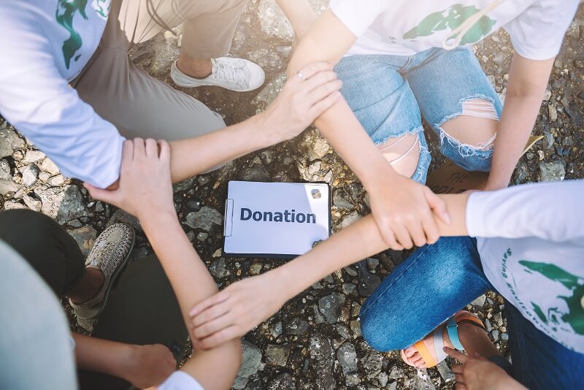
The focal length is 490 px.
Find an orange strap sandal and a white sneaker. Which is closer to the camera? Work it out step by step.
Orange strap sandal: at (440, 341), depth ~ 124.3 cm
White sneaker: at (225, 75), depth ~ 136.9 cm
Depths: 124.3 < 136.9
Closer to the camera: orange strap sandal
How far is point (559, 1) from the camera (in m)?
0.907
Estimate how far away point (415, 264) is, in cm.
112.0
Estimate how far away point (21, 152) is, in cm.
133.7
